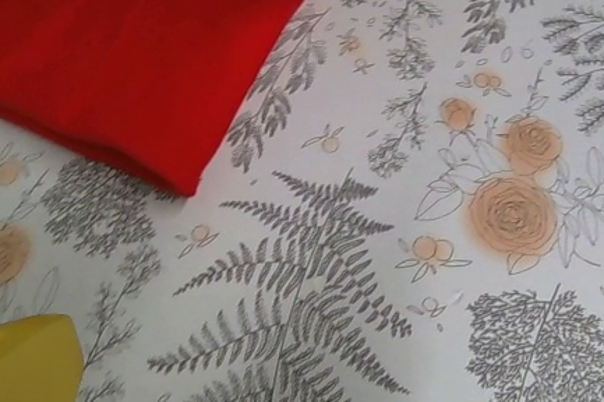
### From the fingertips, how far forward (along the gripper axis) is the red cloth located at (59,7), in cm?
Looks like 22.5 cm.

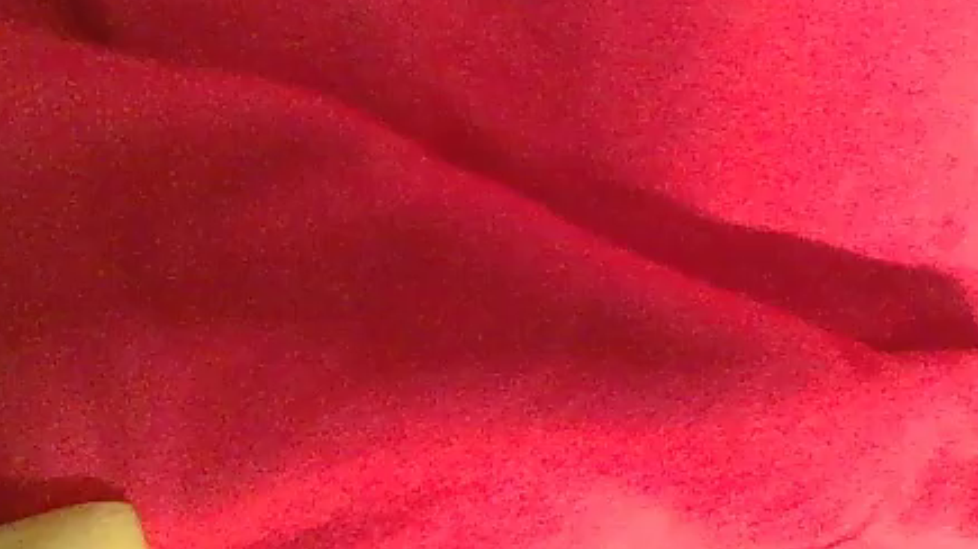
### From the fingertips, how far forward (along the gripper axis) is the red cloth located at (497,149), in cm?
Looks like 3.8 cm.

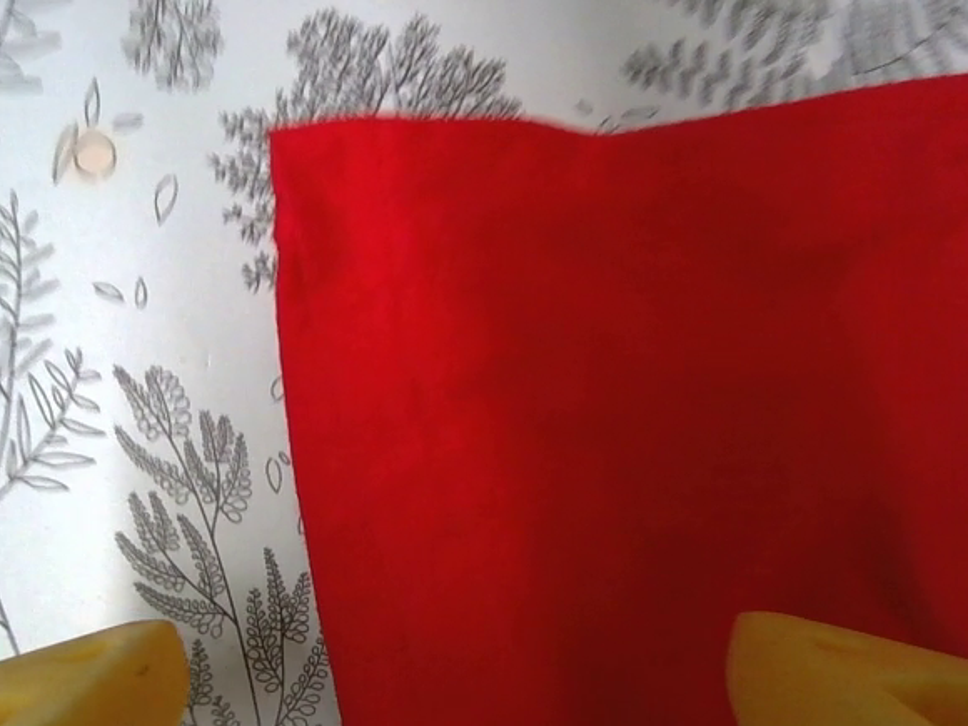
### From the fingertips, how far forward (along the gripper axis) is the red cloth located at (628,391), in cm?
Looks like 4.2 cm.

